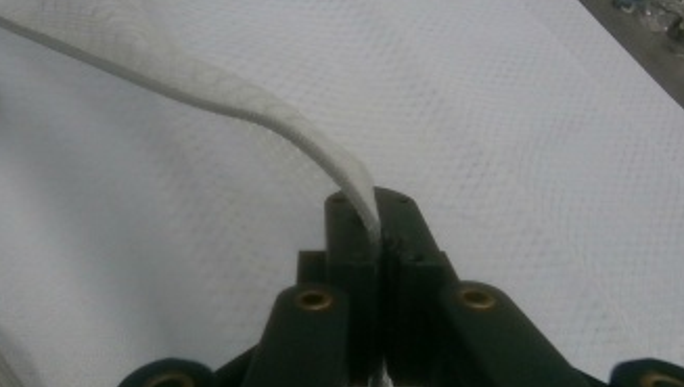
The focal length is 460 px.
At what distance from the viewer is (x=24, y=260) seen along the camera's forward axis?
0.17 m

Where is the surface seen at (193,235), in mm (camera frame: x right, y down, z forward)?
(-63, 18, 189)

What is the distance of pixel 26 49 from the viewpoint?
0.663ft

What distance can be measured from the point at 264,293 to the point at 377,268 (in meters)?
0.12

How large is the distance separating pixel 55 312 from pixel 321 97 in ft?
0.52

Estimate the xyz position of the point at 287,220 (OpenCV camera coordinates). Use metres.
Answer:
(-0.025, 0.012, 0.205)

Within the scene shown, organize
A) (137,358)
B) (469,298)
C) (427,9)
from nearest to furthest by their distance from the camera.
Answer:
(469,298)
(137,358)
(427,9)

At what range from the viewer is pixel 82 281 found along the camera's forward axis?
0.17 metres

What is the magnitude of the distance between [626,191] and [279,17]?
0.763ft

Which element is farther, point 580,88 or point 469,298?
point 580,88

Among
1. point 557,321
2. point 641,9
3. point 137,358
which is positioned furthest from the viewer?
point 641,9

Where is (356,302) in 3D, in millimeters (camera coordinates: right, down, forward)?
(2, 19, 79)

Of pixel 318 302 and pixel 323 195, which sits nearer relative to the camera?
pixel 318 302

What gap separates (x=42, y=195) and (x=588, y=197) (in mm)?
279

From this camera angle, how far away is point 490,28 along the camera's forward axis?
1.039 ft

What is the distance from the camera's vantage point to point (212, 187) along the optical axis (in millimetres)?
201

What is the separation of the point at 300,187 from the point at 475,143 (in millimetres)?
111

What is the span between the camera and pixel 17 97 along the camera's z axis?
0.631 ft

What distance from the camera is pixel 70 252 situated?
171 mm

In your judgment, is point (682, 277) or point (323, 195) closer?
point (323, 195)

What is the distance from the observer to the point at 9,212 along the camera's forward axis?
171mm

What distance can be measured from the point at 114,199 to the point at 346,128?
0.12 metres

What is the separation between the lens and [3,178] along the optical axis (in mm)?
176
